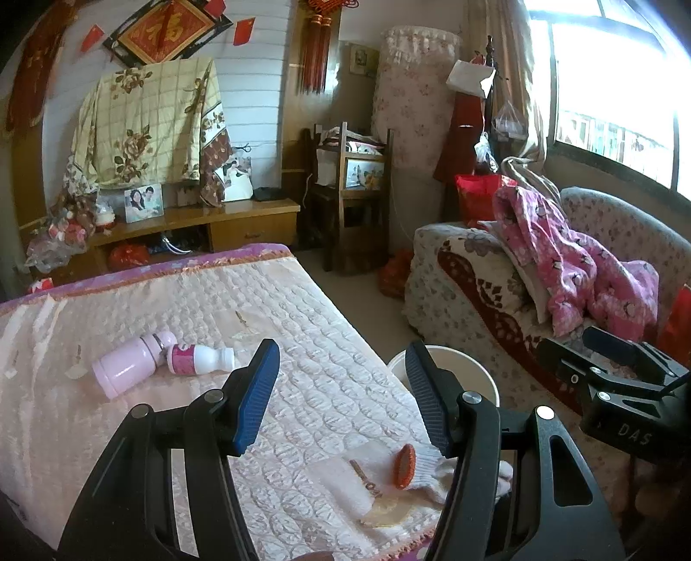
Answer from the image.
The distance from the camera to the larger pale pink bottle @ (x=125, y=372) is 287 mm.
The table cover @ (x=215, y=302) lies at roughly 552 mm from the camera.
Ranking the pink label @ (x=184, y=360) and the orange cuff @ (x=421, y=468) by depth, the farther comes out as the pink label.
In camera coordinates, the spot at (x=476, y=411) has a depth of 69 mm.
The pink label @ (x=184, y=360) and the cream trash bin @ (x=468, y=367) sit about 591 mm from each other.
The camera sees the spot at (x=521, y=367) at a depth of 623 mm.
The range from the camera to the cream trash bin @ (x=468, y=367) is 564 mm.
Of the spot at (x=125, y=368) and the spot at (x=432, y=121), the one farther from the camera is the spot at (x=432, y=121).
